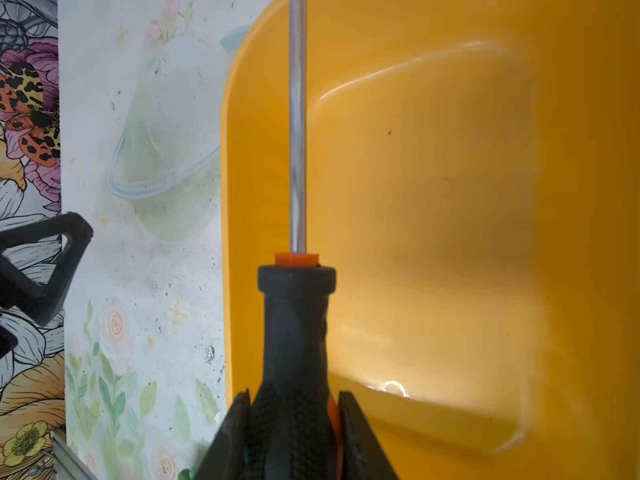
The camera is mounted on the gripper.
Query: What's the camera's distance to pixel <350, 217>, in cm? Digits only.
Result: 19.0
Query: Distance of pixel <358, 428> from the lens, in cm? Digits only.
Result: 7.3
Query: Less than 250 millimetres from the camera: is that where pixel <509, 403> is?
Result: Yes
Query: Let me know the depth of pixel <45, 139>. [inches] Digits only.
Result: 17.7
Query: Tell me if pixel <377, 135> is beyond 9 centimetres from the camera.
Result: Yes
